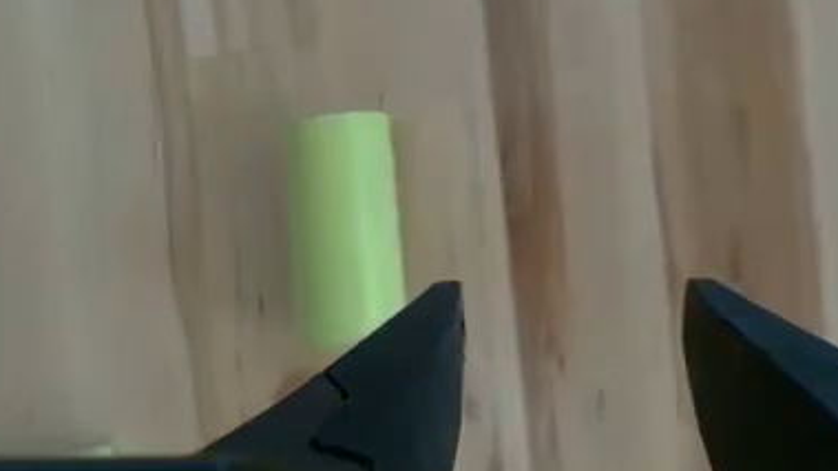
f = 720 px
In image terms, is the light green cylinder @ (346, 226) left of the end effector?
yes

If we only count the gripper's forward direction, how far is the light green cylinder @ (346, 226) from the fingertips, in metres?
around 0.071 meters

